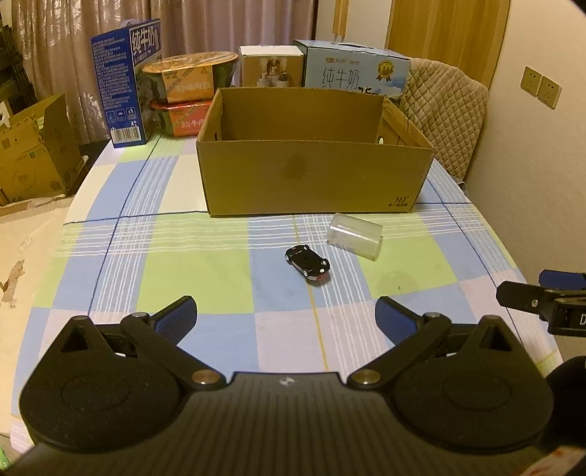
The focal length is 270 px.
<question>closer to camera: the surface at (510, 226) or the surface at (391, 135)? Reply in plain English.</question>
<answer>The surface at (391, 135) is in front.</answer>
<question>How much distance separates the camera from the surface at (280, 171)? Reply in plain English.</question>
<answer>The depth is 13.8 in.</answer>
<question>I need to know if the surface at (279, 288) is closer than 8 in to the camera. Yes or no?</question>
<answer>no</answer>
